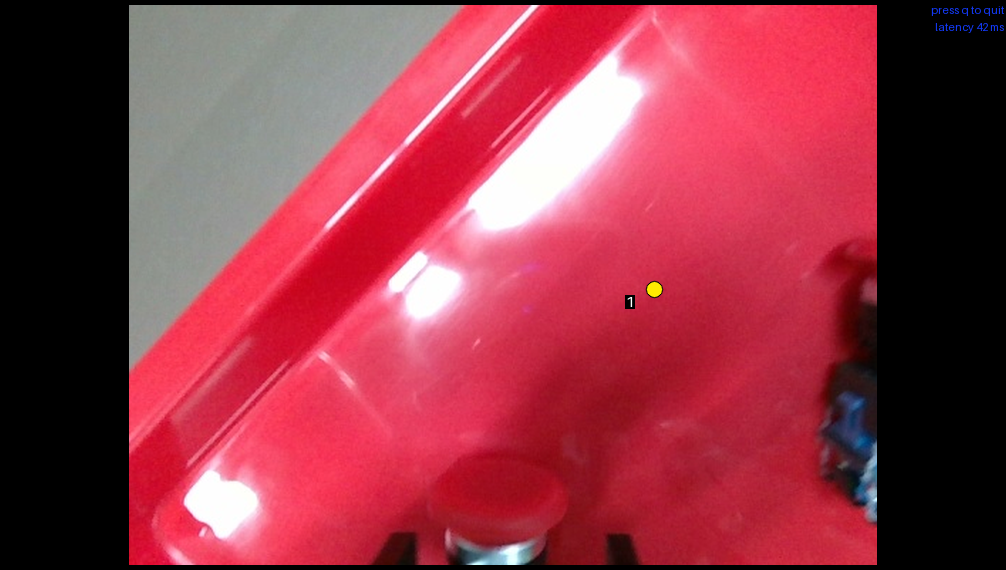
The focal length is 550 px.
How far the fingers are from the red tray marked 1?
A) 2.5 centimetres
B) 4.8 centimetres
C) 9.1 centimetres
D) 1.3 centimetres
C
